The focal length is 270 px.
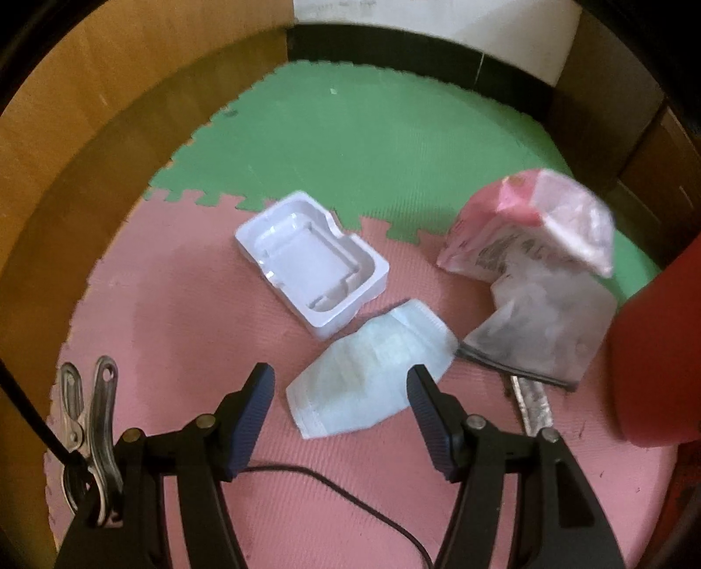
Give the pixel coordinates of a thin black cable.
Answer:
(342, 494)

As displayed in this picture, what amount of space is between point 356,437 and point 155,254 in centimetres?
26.0

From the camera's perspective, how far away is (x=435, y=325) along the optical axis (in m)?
0.195

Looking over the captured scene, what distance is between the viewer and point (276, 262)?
22.5 centimetres

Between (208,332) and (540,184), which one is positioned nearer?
(540,184)

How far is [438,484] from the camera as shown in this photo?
15.8 cm

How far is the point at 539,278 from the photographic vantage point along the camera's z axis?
151 mm

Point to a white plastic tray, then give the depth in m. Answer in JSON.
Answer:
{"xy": [312, 258], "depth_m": 0.229}

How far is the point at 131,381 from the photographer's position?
181mm

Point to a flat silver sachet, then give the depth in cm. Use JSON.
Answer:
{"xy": [533, 404], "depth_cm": 17.6}

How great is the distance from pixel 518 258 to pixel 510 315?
41mm

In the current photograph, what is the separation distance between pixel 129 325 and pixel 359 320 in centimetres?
22.0

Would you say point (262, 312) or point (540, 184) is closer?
point (540, 184)

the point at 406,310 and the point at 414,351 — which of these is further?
the point at 406,310

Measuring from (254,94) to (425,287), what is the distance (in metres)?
0.482

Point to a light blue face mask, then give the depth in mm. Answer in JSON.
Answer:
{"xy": [372, 371], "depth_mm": 171}

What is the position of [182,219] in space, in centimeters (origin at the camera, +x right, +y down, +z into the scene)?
(-17.4, -8.9, 25.3)

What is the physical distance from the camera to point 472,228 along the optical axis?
168 millimetres

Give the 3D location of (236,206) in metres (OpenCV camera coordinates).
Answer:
(-0.109, -0.097, 0.258)

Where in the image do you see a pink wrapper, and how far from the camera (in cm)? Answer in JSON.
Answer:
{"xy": [525, 223], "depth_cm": 12.2}

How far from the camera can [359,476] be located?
16.2cm

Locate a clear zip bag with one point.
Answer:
(544, 332)

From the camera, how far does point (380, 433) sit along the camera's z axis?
176 millimetres
